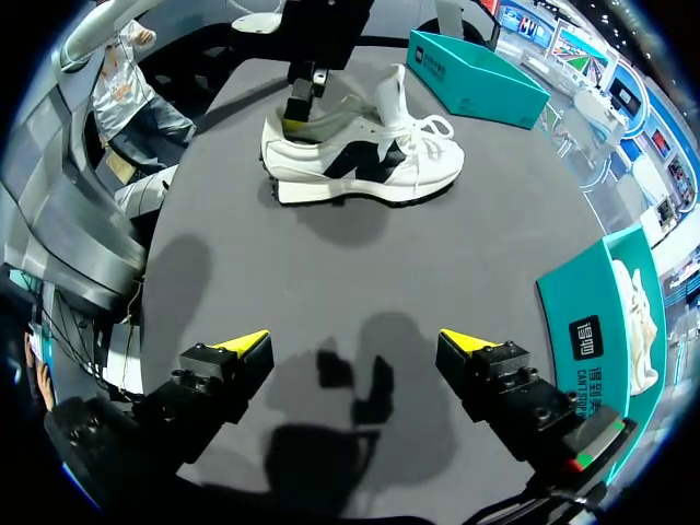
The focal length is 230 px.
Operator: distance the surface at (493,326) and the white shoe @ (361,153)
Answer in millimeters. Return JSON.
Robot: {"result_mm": 270}
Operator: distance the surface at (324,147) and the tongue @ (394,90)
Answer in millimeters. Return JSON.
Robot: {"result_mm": 102}
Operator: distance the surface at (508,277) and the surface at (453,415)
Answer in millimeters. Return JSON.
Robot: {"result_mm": 199}
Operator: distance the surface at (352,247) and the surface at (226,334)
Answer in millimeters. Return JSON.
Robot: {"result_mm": 193}
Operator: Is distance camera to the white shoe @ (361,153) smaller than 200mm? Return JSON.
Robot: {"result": false}
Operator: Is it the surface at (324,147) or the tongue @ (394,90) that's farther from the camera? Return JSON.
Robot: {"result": "surface at (324,147)"}
